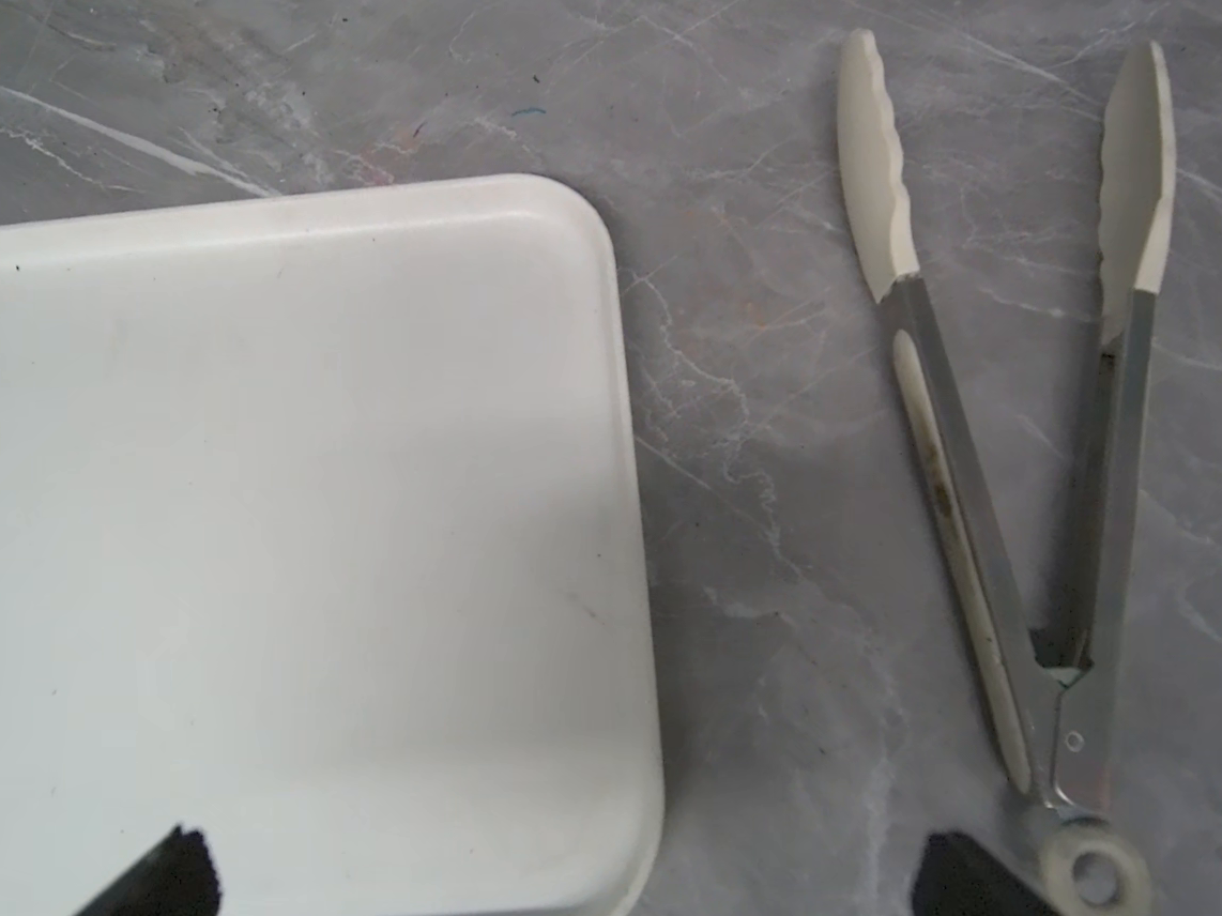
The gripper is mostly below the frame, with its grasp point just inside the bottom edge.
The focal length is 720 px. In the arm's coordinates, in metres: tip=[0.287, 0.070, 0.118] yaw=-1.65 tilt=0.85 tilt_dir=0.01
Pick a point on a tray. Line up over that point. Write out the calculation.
Tray: at (153, 528)
Where the gripper would land: (594, 817)
Offset right in the image ~ -0.137 m
Offset up in the image ~ 0.078 m
Image right, in the arm's axes = (cos(yaw), sin(yaw)) = (cos(-1.65), sin(-1.65)) = (-0.079, -0.997)
Image up, in the arm's axes = (-sin(yaw), cos(yaw)) = (0.997, -0.079)
Move = offset right * image right + offset up * image up = -0.137 * (-0.079, -0.997) + 0.078 * (0.997, -0.079) = (0.089, 0.130) m
Target = tip + move = (0.287, 0.070) + (0.089, 0.130) = (0.376, 0.200) m
Length of the move = sqrt(0.089**2 + 0.130**2) = 0.158 m
Lined up before the move (within 0.02 m)? 0.158 >= 0.02, so no
